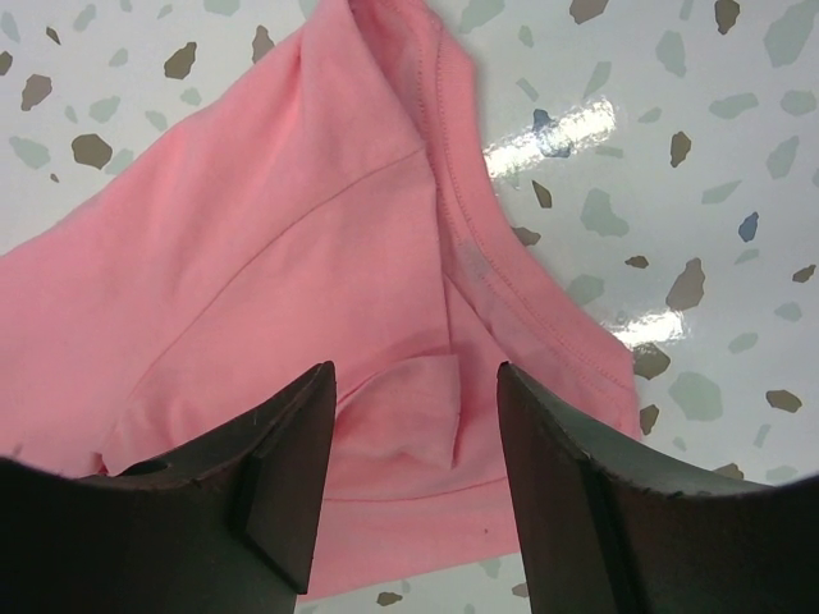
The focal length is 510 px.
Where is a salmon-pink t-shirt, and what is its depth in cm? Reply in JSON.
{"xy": [314, 220], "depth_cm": 20.9}
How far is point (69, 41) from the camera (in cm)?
22.7
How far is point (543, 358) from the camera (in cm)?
21.6
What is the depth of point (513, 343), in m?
0.22
